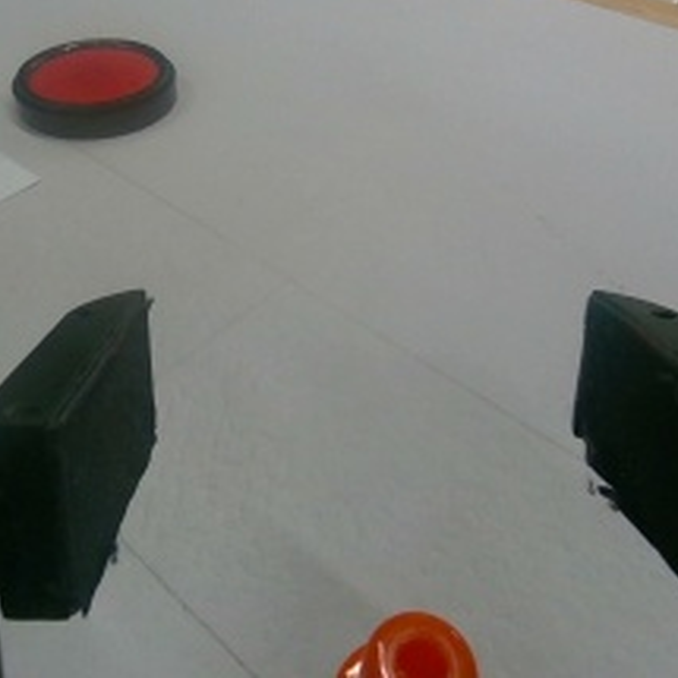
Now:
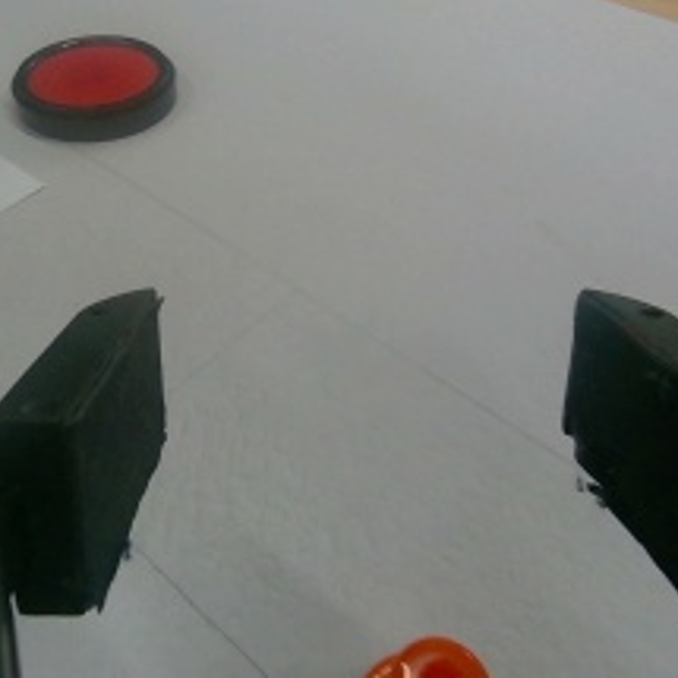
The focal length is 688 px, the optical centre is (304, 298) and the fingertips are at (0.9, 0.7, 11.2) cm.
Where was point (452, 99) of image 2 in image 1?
[454, 100]
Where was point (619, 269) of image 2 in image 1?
[624, 265]
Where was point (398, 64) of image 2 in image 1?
[401, 67]
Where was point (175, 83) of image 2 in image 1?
[175, 83]
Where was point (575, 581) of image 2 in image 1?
[575, 574]
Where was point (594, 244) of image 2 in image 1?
[598, 240]
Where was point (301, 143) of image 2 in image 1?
[300, 141]
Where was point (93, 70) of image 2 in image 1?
[93, 71]
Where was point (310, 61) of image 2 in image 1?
[312, 64]
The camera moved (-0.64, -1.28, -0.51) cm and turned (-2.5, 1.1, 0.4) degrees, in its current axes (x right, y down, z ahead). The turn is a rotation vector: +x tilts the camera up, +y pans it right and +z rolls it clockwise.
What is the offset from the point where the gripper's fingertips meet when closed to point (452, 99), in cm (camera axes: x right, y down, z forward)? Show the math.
Match in image 1: (454, 100)
Lens distortion: small
With the camera's turn undone = (454, 100) rotated by (2.5, -1.1, -0.4) degrees = (441, 67)
Shift in y = 67 - 99 = -32 px
Pixels from centre = 67 - 298 = -231 px
Depth = (focal length * move down - pixels from centre * move ahead) / shift = (688 * (-1.28) - (-231) * (-0.51)) / (-32) = (-880.64 - 117.81) / (-32) = -998.45 / (-32) = 31.2 cm
Right of the camera = (x - centre x) * depth / focal length = (452 - 304) * 31.2 / 688 = 6.7 cm
Down from the camera = (y - centre y) * depth / focal length = (99 - 298) * 31.2 / 688 = -9.0 cm
Offset = (right, down, depth) - fingertips = (6.7, -9.0, 31.2) - (0.9, 0.7, 11.2) = (5.8, -9.7, 20.0) cm
Would the fingertips close on that exact spot? no
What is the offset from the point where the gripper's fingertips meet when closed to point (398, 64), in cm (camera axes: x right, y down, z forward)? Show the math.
Match in image 1: (401, 67)
Lens distortion: small
With the camera's turn undone = (401, 67) rotated by (2.5, -1.1, -0.4) degrees = (387, 33)
Shift in y = 33 - 64 = -31 px
Pixels from centre = 33 - 298 = -265 px
Depth = (focal length * move down - pixels from centre * move ahead) / shift = (688 * (-1.28) - (-265) * (-0.51)) / (-31) = (-880.64 - 135.15) / (-31) = -1015.79 / (-31) = 32.8 cm
Right of the camera = (x - centre x) * depth / focal length = (398 - 304) * 32.8 / 688 = 4.5 cm
Down from the camera = (y - centre y) * depth / focal length = (64 - 298) * 32.8 / 688 = -11.2 cm
Offset = (right, down, depth) - fingertips = (4.5, -11.2, 32.8) - (0.9, 0.7, 11.2) = (3.6, -11.9, 21.6) cm
Would the fingertips close on that exact spot? no
